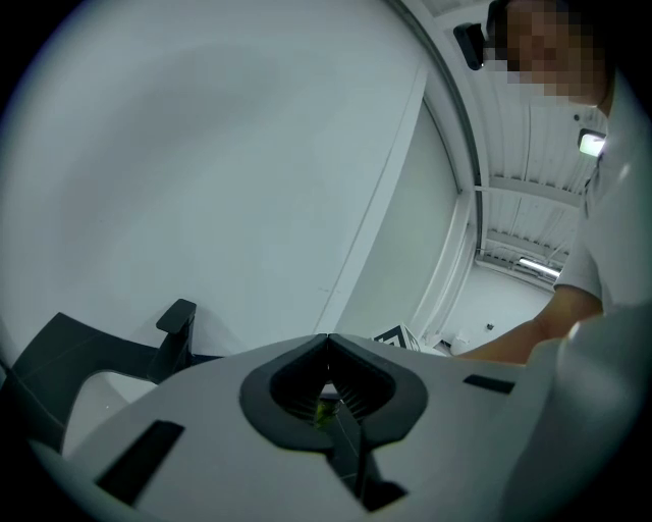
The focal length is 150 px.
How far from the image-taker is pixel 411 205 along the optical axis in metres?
0.909

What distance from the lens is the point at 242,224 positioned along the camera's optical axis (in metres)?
0.301

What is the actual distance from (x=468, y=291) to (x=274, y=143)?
4.852 metres

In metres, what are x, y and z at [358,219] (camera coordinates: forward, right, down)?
(0.486, 0.104, -0.135)

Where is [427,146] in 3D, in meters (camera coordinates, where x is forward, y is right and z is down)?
(0.897, 0.781, -0.888)

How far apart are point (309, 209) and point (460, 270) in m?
2.901

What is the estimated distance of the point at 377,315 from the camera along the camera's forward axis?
3.364 ft

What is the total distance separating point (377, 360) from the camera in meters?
0.069

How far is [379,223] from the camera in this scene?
550 millimetres

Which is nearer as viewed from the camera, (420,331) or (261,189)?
(261,189)

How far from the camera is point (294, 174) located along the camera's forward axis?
33.1 cm

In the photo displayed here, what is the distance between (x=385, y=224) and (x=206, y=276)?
80.6 cm

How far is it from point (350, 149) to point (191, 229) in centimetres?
45.7

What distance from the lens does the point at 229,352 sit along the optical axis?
13.71 inches

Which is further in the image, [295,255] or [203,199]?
[295,255]

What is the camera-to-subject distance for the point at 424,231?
1.136 meters
